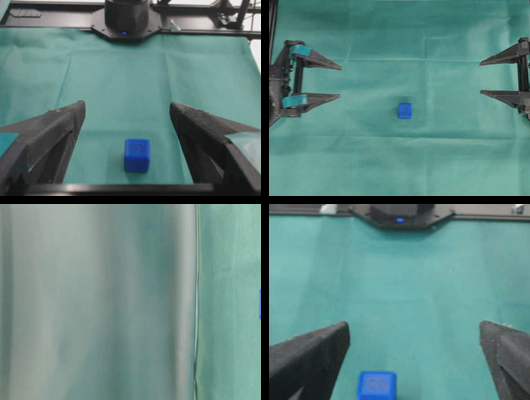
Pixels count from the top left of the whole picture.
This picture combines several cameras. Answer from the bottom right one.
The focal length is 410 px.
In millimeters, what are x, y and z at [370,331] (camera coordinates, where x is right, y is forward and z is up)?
(-37, 525, -38)

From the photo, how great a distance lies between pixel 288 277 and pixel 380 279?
133mm

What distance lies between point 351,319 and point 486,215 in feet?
1.114

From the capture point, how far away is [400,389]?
17.95 inches

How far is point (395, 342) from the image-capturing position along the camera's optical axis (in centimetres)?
51.1

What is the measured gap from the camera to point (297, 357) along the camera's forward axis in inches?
4.31

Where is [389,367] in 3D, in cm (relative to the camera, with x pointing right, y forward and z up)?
(-1.2, 48.0, -7.7)

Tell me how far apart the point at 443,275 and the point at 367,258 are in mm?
124

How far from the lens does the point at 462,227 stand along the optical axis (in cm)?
72.0

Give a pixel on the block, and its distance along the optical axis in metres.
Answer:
(377, 396), 0.400 metres

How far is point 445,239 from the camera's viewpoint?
0.690 metres

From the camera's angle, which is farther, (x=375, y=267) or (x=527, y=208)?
(x=527, y=208)

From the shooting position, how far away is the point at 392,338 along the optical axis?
20.35 inches

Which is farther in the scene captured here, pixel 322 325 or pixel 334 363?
pixel 322 325

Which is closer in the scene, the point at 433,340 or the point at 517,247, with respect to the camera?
the point at 433,340

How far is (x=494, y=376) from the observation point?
14.0cm

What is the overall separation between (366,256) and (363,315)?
13.6 cm

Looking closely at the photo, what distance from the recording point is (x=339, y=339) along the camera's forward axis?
0.146 metres
